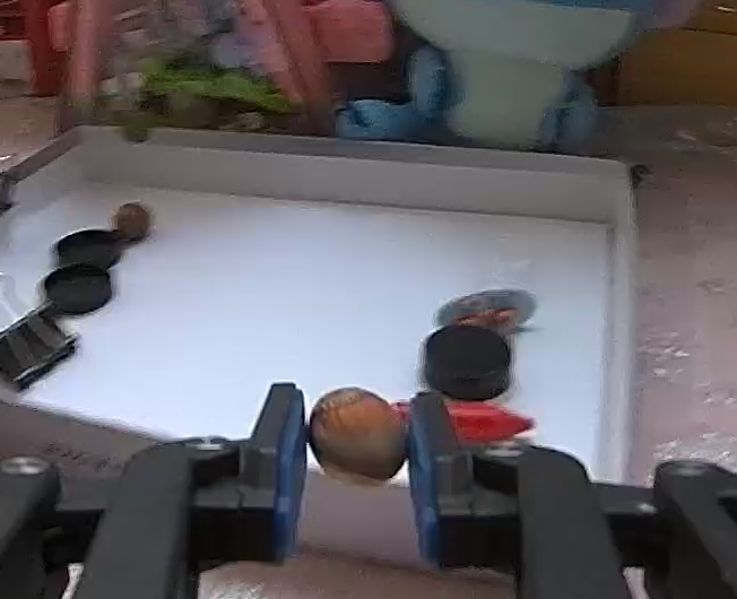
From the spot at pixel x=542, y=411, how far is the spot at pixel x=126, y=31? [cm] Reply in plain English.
roughly 33.5 cm

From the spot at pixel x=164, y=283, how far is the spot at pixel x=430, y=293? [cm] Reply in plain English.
roughly 11.6 cm

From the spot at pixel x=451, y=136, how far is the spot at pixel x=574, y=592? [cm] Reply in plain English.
roughly 36.7 cm

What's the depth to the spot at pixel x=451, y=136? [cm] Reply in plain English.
The spot at pixel x=451, y=136 sits about 41.8 cm away.

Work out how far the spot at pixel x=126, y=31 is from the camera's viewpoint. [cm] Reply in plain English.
Looks like 46.6 cm.

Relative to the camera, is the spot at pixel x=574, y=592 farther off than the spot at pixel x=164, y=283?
Nope.

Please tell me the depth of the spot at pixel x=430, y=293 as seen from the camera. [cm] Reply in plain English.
Approximately 35.2 cm.

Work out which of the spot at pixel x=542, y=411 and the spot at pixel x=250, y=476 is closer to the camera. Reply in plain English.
The spot at pixel x=250, y=476 is in front.

